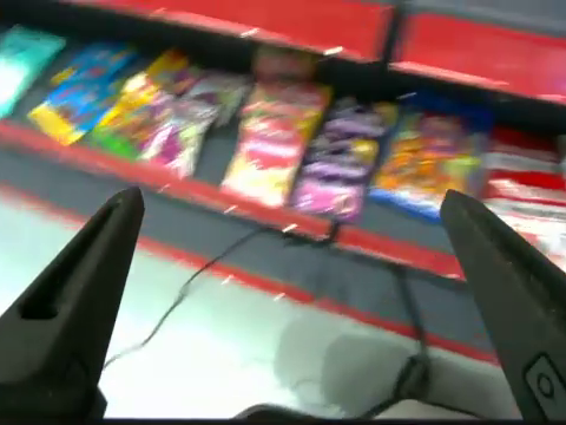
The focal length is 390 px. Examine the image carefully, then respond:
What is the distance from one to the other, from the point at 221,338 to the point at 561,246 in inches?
30.39

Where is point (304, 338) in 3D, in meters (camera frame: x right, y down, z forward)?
(0.054, 0.330, 1.007)

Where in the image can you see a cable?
(204, 270)

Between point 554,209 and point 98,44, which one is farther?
point 98,44

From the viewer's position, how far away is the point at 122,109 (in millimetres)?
750

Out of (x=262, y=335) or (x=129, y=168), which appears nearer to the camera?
(x=129, y=168)

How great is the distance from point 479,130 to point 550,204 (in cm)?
16.0

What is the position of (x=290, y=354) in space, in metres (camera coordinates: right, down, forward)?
(0.017, 0.370, 0.996)

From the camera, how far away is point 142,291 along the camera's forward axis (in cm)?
104.9

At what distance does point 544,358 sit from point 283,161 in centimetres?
58.7

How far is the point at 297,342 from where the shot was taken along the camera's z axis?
1.003 meters

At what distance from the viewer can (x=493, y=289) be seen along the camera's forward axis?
0.101 m

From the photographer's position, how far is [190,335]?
1.017m

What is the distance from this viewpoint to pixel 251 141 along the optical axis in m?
0.669

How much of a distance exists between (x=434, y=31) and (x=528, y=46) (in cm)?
6.2

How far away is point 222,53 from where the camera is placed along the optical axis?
80.3cm

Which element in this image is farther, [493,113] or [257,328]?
[257,328]

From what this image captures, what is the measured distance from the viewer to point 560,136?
680 millimetres
